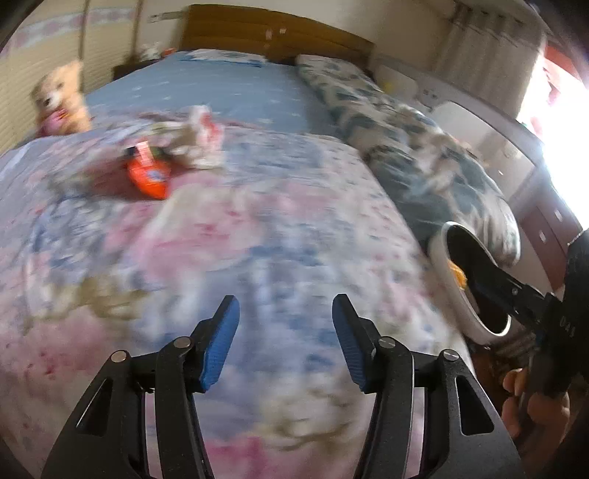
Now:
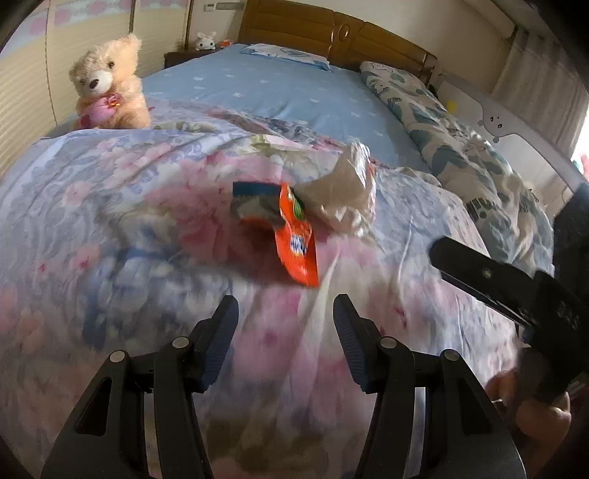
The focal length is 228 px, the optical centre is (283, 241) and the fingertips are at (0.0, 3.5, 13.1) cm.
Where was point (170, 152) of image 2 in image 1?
[97, 143]
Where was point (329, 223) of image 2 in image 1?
[182, 162]
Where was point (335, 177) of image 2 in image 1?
[182, 131]
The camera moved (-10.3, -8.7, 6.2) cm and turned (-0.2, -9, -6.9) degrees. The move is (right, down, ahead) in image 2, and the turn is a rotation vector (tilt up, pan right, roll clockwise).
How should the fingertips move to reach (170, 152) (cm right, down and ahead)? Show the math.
In image 1: (97, 143)
Lens distortion: too large to triangulate
Estimated depth ~ 22.0 cm
Right of the camera ~ -12.7 cm
Down from the camera ~ -10.1 cm
Offset = (right, down, depth) - fingertips = (-12.7, -10.1, 22.0) - (0.0, 3.5, 13.1) = (-12.7, -13.6, 8.9) cm
Would closing now pinch that exact spot? no
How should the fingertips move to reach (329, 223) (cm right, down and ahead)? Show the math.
In image 1: (182, 162)
Lens distortion: too large to triangulate
Estimated depth ~ 17.7 cm
Right of the camera = (x - centre x) * depth / focal length = (329 - 283) * 17.7 / 228 = 3.6 cm
Down from the camera = (y - centre y) * depth / focal length = (223 - 241) * 17.7 / 228 = -1.4 cm
Offset = (right, down, depth) - fingertips = (3.6, -1.4, 17.7) - (0.0, 3.5, 13.1) = (3.6, -4.9, 4.6) cm
Would closing now pinch that exact spot? no
